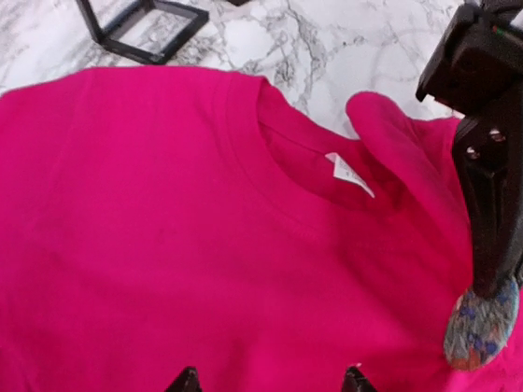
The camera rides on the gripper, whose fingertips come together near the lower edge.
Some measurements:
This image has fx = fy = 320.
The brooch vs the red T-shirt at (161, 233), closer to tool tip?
brooch
